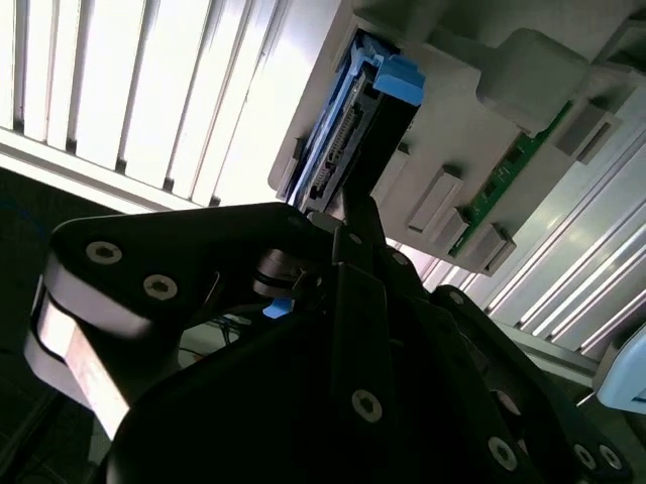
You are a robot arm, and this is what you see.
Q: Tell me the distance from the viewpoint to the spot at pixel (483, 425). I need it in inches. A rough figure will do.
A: The camera is 3 inches from the spot at pixel (483, 425).
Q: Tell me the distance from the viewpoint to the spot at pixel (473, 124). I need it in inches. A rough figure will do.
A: The camera is 11 inches from the spot at pixel (473, 124).
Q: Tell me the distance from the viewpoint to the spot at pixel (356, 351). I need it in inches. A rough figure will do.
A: The camera is 3 inches from the spot at pixel (356, 351).
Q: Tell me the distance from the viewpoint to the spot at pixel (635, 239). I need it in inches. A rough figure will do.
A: The camera is 13 inches from the spot at pixel (635, 239).
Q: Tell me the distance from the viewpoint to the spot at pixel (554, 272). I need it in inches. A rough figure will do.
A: The camera is 14 inches from the spot at pixel (554, 272).
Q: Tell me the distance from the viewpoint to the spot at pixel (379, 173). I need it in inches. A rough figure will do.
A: The camera is 6 inches from the spot at pixel (379, 173).
